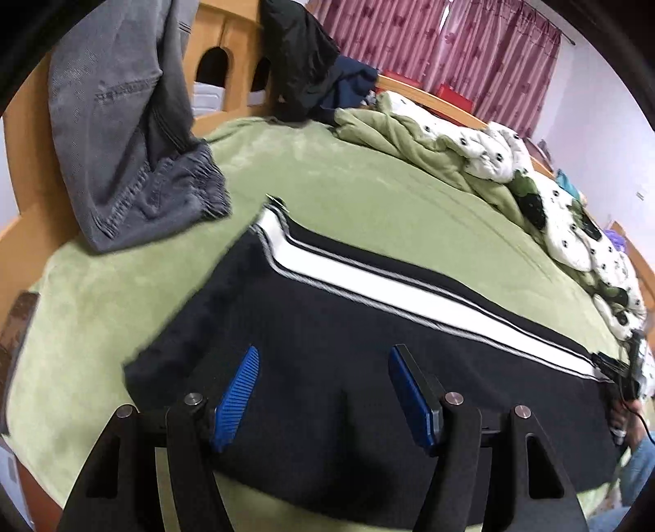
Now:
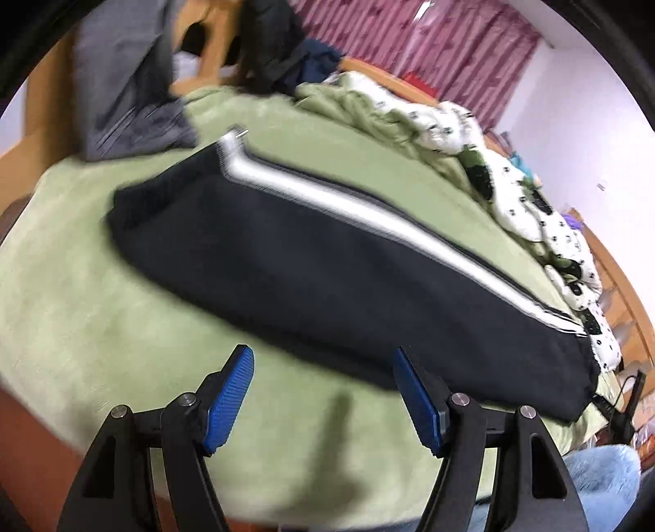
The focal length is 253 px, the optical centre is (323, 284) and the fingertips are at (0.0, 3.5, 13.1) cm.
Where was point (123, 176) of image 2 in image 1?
[140, 284]
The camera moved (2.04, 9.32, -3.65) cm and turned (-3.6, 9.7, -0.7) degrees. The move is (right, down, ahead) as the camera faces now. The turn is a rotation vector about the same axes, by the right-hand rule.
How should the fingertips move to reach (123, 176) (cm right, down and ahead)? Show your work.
Same point in image 1: (140, 284)
Lens distortion: too large to triangulate
Depth: about 17.3 cm
Right of the camera: about -19.6 cm
Down from the camera: about -10.6 cm
Offset = (right, down, depth) - fingertips = (-19.6, -10.6, 17.3) - (0.0, 3.5, 13.1) = (-19.6, -14.1, 4.2) cm
Between the fingers? no
